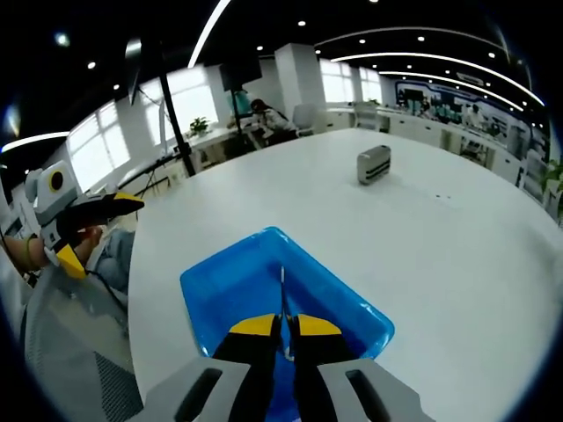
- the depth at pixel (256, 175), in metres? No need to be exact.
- 0.50 m.
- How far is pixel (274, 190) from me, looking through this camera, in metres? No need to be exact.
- 0.41 m.
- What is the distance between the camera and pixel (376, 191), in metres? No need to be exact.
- 0.34 m.
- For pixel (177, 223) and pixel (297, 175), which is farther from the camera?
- Pixel (297, 175).
